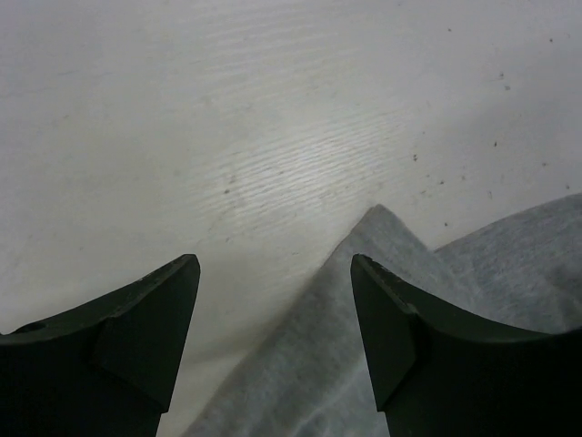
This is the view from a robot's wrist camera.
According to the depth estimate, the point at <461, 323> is 3.0 in from the camera.
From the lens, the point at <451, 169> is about 7.7 in away.
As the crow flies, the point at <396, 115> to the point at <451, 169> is 1.7 in.
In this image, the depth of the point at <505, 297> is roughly 7.8 in.
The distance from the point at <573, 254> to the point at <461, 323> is 7.5 in.
